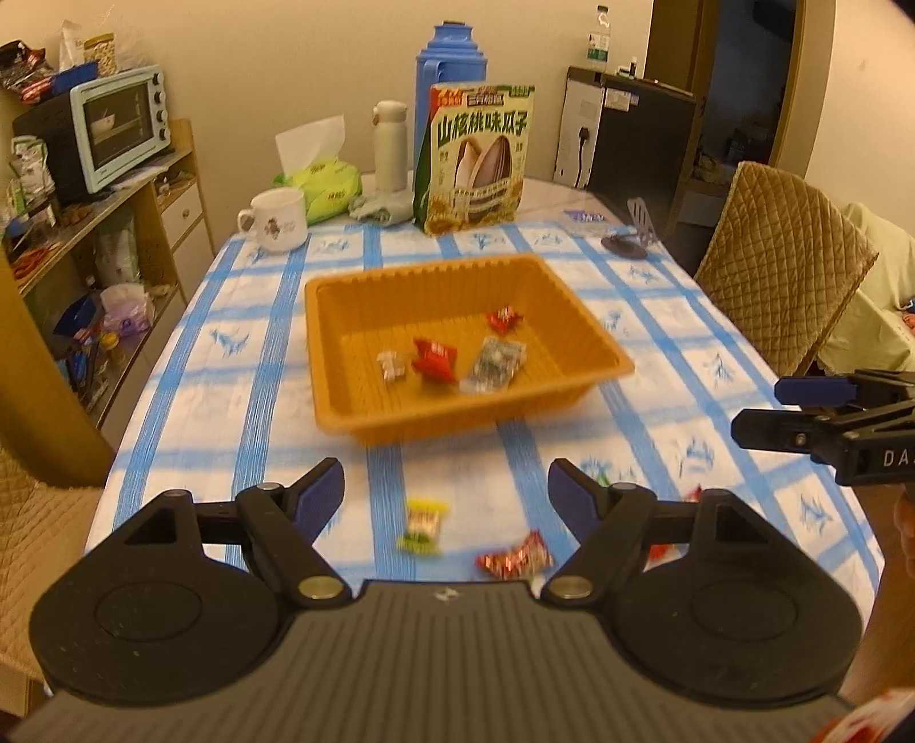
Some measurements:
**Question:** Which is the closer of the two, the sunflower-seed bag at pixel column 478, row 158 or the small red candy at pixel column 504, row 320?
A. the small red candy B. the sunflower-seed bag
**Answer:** A

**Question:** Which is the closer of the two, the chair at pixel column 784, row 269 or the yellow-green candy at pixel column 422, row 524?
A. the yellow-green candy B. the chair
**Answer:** A

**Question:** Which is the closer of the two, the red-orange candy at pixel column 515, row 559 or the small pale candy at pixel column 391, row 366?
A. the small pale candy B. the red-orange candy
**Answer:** B

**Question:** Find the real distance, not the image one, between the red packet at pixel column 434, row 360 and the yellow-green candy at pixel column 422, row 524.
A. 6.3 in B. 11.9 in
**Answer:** A

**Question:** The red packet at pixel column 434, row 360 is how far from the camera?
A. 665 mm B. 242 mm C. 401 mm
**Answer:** C

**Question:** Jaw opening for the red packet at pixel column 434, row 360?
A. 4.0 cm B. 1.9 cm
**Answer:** A

